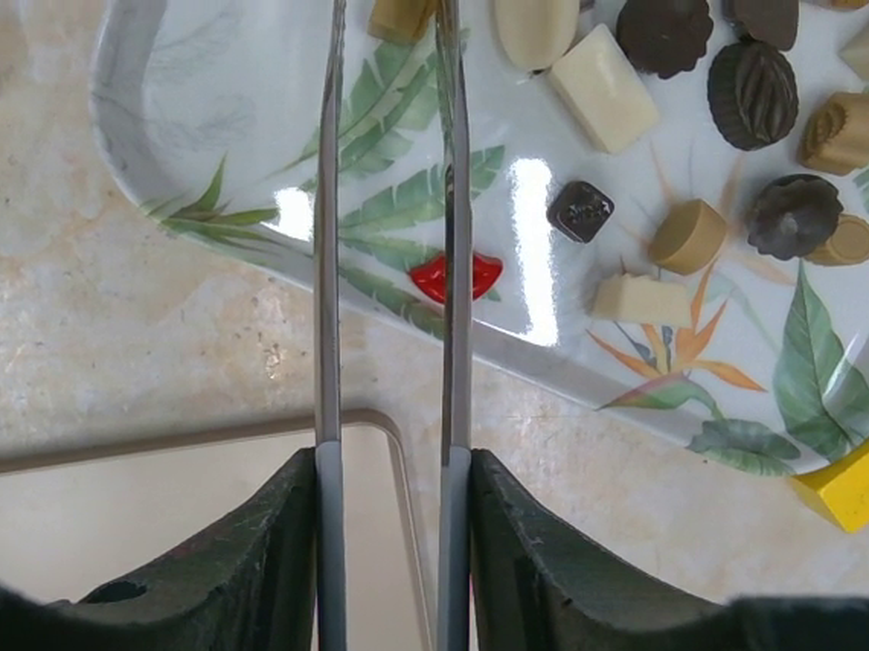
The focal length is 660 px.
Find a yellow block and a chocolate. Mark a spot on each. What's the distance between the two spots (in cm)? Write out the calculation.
Yellow block: pixel (857, 487), depth ≈ 24.9 cm
Chocolate: pixel (753, 98), depth ≈ 21.8 cm
Gap in the image plane ≈ 14.6 cm
Depth gap = 24.9 - 21.8 = 3.1 cm
Total distance = √(gap in the image plane² + depth gap²) = √(14.6² + 3.1²) = 14.9 cm
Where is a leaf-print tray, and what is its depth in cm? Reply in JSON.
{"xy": [767, 384], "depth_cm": 26.0}
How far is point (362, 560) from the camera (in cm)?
26.9
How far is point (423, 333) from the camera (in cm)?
22.9
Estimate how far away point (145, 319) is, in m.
0.243
